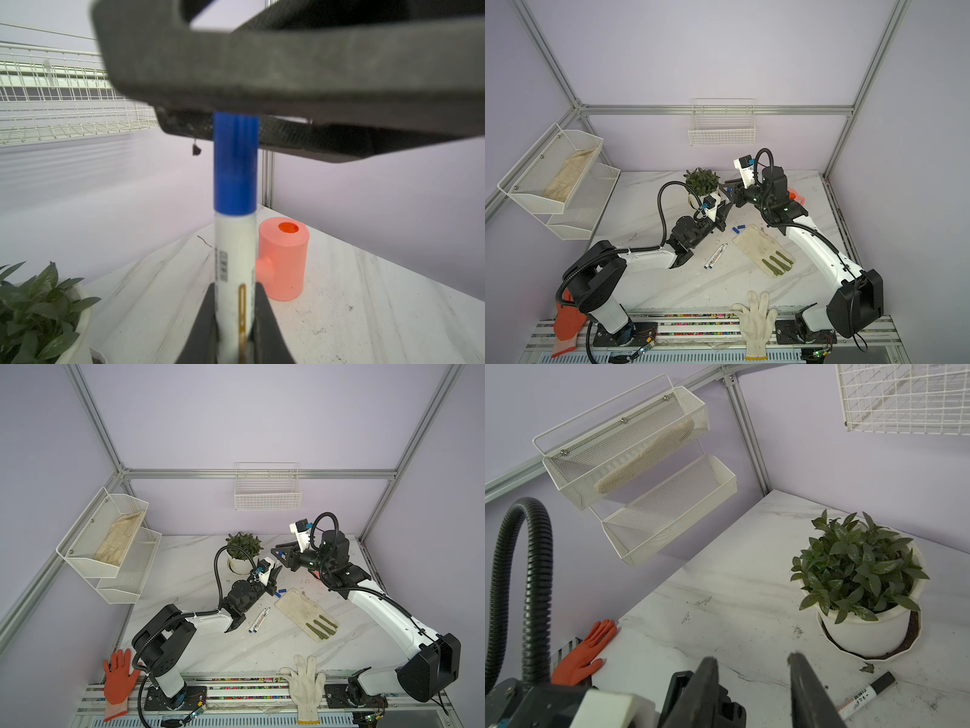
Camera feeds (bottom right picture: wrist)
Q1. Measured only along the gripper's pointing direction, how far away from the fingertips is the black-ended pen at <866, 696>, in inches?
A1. 5.5

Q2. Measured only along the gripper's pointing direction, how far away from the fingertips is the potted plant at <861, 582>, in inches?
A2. 6.4

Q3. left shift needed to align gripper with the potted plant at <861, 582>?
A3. No

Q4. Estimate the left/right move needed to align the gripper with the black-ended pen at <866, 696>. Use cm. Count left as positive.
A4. -16.7

